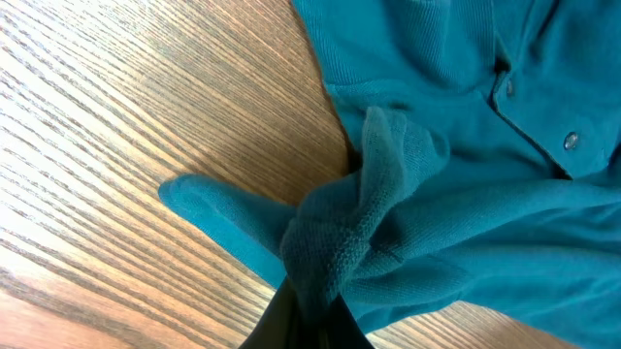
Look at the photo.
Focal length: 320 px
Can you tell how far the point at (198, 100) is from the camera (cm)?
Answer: about 16.2 cm
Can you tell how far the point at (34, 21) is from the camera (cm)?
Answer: about 13.5 cm
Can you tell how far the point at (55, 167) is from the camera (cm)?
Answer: about 15.3 cm
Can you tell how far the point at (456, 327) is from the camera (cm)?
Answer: about 27.3 cm
